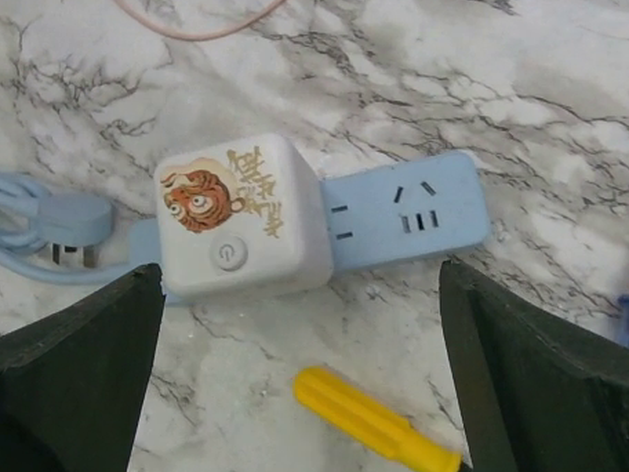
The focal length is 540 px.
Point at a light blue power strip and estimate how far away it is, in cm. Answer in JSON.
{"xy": [407, 210], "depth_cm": 24.6}
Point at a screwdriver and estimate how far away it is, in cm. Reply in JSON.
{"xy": [334, 399], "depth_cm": 24.6}
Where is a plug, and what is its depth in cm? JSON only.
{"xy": [73, 222], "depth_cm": 27.3}
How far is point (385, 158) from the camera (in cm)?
28.2
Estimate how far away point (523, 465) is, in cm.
9.0
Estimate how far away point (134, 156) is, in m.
0.310
